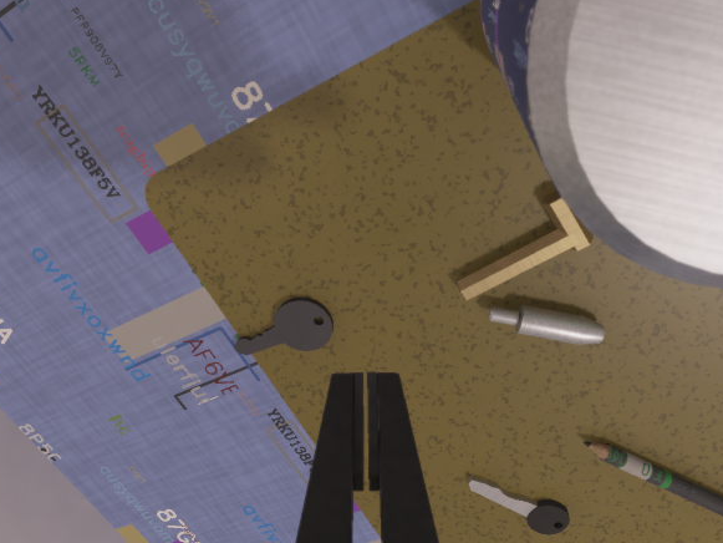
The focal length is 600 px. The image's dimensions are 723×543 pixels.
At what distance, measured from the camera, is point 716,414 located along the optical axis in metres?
0.236

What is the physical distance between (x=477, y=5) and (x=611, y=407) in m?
0.160

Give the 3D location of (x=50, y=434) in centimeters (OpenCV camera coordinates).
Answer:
(-14.8, 7.7, 28.8)

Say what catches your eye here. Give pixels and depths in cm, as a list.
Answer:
- can (641, 110): 7.3 cm
- pen (675, 485): 24.6 cm
- plug (550, 324): 21.6 cm
- hex key (531, 252): 20.7 cm

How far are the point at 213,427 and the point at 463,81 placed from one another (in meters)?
0.183

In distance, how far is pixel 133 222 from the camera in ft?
0.750

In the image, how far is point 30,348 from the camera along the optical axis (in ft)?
0.866

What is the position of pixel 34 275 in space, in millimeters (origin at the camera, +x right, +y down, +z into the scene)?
(-133, 2, 246)

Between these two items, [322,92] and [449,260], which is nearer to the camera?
[322,92]

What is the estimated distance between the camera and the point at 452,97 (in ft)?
0.634

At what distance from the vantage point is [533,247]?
0.208m

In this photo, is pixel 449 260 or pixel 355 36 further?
pixel 449 260

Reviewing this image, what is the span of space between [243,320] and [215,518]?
0.398ft

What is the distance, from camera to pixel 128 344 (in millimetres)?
256

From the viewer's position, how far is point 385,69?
0.629ft

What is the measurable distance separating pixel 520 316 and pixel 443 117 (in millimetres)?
77

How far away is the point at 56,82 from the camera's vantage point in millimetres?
207
